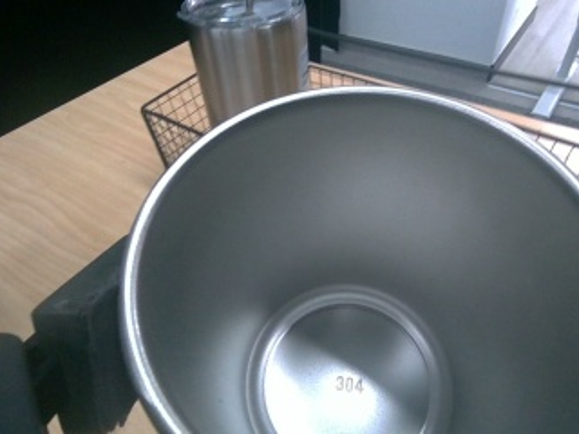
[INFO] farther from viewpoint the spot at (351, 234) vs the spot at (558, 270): The spot at (351, 234)
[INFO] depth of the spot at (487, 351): 3 inches
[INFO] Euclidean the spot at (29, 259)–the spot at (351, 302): 14 inches
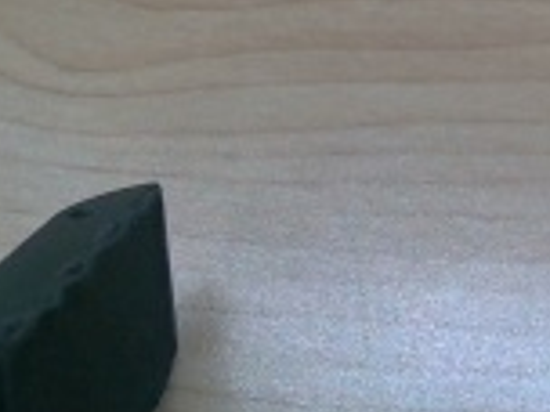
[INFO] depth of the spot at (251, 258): 5 inches
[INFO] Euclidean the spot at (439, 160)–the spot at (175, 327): 2 inches
